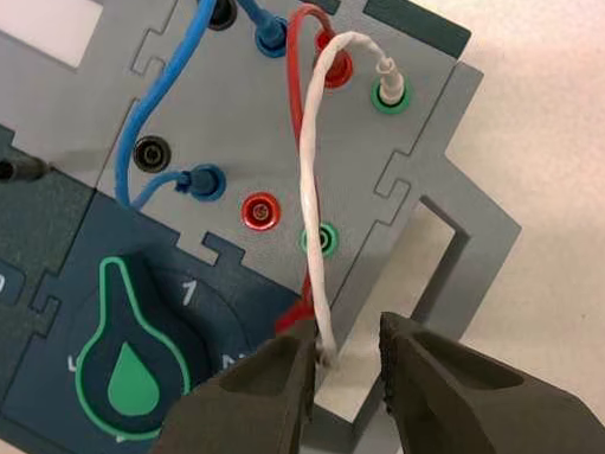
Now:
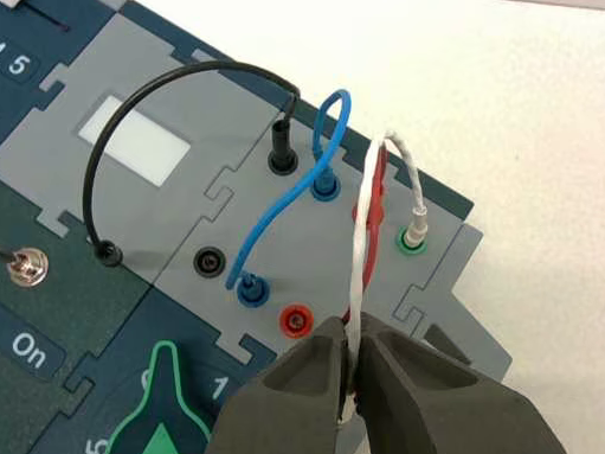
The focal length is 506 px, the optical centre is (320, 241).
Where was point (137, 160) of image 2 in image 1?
[43, 36]
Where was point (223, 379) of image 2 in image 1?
[191, 284]
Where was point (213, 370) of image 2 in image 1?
[179, 274]
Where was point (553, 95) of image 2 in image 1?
out of view
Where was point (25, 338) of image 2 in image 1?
out of view
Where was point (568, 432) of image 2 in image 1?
[599, 279]
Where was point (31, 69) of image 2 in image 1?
out of view
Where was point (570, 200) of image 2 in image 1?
out of view
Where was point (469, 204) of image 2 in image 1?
[465, 35]
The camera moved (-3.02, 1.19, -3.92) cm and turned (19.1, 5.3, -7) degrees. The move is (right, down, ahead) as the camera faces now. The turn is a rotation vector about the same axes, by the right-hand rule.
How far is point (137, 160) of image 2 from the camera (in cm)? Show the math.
Match in image 1: (43, 36)
Lens distortion: small
Corrected for the turn = (43, 36) rotated by (-19.1, -5.3, 7) degrees = (23, 176)
Parallax in x = 23 − 137 = -114 px
Pixels from centre = 23 − 320 = -297 px
Depth = (focal length × move right − pixels from centre × move ahead) ÷ parallax = (506 × (-3.02) − (-297) × (-3.92)) ÷ (-114) = (-1528.12 − 1164.24) ÷ (-114) = -2692.36 ÷ (-114) = 23.6 cm
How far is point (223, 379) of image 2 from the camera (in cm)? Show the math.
Match in image 1: (191, 284)
Lens distortion: small
Corrected for the turn = (191, 284) rotated by (-19.1, -5.3, 7) degrees = (110, 448)
Parallax in x = 110 − 223 = -113 px
Pixels from centre = 110 − 320 = -210 px
Depth = (focal length × move right − pixels from centre × move ahead) ÷ parallax = (506 × (-3.02) − (-210) × (-3.92)) ÷ (-113) = (-1528.12 − 823.2) ÷ (-113) = -2351.32 ÷ (-113) = 20.8 cm
